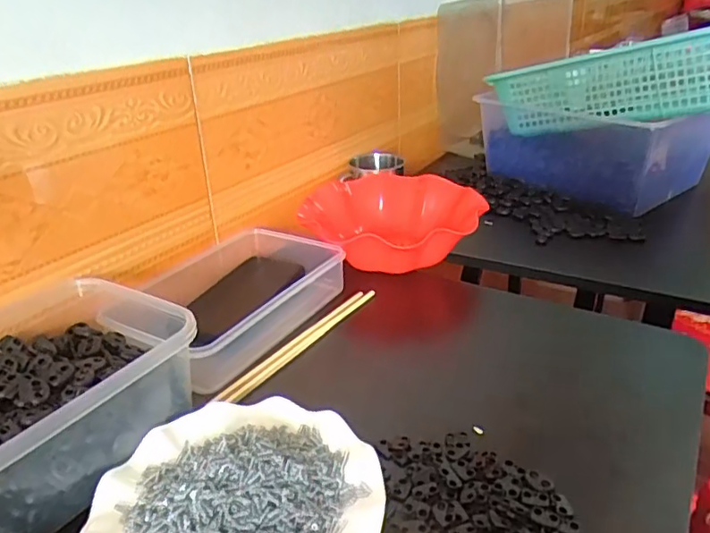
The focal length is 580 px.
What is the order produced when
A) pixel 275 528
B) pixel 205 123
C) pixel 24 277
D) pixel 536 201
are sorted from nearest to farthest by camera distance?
pixel 275 528 → pixel 24 277 → pixel 205 123 → pixel 536 201

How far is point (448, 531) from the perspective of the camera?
368 millimetres

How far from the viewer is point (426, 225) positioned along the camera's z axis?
0.805 m

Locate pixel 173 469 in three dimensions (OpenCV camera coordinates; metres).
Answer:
(-0.125, 0.140, 0.400)

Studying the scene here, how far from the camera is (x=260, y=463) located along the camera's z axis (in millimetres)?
381

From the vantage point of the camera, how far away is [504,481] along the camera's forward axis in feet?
1.319

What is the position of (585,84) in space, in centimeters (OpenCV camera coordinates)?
(31.3, -24.7, 79.0)

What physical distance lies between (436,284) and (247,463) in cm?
35.7

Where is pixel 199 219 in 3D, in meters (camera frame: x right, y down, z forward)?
(-0.176, -0.053, 0.658)

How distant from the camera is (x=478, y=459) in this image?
0.423m

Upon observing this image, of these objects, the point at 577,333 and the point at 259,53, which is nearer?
the point at 577,333

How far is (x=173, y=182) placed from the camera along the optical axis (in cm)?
61.1

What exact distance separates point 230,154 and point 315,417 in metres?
0.361

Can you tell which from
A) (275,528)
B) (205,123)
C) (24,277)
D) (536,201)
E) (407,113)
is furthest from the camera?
(407,113)

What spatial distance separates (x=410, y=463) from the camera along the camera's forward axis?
1.380 feet

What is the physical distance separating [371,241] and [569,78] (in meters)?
0.392

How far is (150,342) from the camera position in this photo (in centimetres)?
50.8

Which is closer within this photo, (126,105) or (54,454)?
(54,454)

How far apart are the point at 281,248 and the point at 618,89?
0.482 m

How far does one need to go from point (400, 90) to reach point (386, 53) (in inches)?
2.86

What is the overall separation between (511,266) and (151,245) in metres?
0.421

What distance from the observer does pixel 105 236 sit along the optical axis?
0.553m

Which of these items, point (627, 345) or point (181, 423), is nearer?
point (181, 423)
